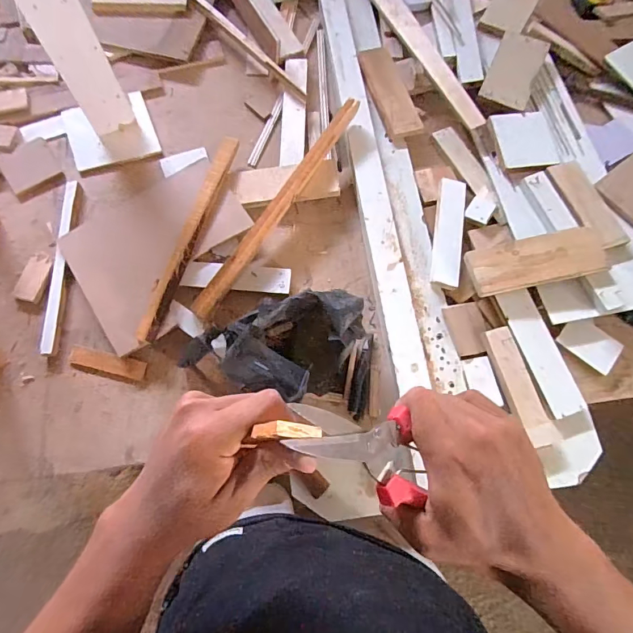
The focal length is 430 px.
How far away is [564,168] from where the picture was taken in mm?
796

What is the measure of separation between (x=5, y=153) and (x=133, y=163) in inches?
9.25

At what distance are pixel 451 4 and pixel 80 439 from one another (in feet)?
3.76

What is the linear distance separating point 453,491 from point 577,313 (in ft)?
1.90

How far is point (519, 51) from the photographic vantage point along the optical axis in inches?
35.41

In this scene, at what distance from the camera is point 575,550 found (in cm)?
27.7

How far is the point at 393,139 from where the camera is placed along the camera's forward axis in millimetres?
848

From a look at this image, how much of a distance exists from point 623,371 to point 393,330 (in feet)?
1.31

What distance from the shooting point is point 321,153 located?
77.4 centimetres

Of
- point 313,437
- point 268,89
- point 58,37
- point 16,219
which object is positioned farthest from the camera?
point 268,89

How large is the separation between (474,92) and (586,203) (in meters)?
0.31

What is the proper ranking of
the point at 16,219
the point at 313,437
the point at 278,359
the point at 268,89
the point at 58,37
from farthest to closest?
the point at 268,89 > the point at 16,219 > the point at 58,37 > the point at 278,359 > the point at 313,437

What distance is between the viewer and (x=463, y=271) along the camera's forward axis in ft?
2.44

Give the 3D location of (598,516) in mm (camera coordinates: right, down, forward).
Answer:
(996, 707, 1515)

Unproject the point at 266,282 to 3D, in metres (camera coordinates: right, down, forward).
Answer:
(-0.085, -0.059, 0.735)

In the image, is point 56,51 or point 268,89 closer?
point 56,51

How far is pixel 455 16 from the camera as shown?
37.30 inches

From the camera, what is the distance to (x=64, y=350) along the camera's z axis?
2.294 ft

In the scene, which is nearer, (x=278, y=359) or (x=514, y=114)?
(x=278, y=359)

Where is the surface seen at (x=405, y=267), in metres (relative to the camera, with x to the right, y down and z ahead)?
(0.160, -0.088, 0.767)

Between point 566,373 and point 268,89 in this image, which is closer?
point 566,373

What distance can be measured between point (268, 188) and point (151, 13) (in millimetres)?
516

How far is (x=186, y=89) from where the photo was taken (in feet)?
2.99
